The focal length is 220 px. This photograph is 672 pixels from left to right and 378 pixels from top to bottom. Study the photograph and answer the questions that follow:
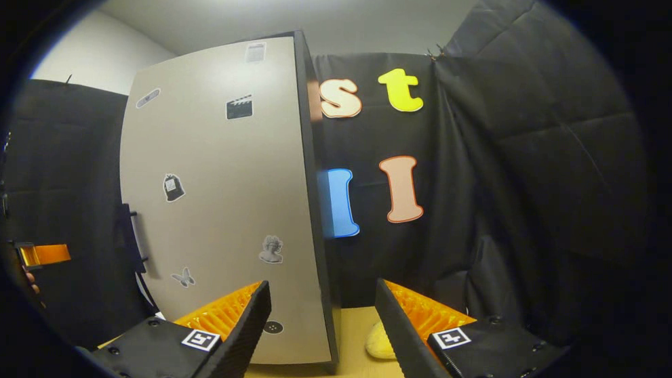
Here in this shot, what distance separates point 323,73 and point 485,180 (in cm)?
92.3

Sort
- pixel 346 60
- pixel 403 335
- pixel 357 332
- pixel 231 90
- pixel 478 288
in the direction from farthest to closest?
pixel 346 60 → pixel 478 288 → pixel 357 332 → pixel 231 90 → pixel 403 335

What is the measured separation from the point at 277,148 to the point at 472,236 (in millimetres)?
970

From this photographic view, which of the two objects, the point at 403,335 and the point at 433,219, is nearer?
the point at 403,335

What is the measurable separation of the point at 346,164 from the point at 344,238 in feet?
1.15

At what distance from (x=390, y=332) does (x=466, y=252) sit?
3.212 feet

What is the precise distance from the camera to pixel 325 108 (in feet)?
2.93

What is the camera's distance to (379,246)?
0.91m

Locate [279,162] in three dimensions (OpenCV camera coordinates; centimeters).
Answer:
(-8.4, -4.6, 31.3)

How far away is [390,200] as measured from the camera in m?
0.92

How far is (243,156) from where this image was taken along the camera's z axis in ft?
1.01

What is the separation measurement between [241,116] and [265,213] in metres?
0.18

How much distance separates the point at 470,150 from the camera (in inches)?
33.39

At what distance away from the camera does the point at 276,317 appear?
321mm

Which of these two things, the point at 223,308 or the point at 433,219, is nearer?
the point at 223,308

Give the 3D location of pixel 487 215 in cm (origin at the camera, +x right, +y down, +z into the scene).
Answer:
(67.8, 12.9, 78.3)

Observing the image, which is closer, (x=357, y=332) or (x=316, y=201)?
(x=316, y=201)

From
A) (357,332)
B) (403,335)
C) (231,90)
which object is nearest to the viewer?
(403,335)

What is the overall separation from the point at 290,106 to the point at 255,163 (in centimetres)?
11.5

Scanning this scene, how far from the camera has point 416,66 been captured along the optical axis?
973mm

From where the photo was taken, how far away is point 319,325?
0.33m

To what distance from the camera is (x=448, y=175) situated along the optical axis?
0.94 meters

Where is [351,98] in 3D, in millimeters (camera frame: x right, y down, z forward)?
(77, -473, 912)
